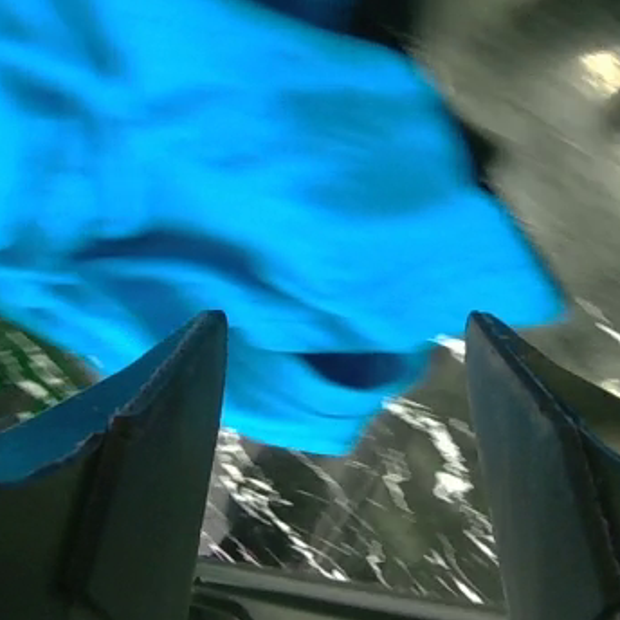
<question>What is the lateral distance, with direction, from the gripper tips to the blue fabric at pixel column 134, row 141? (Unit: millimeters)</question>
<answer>That's 64 mm left.</answer>
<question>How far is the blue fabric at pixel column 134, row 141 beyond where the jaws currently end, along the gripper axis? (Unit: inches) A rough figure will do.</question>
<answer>Close to 3 in.</answer>
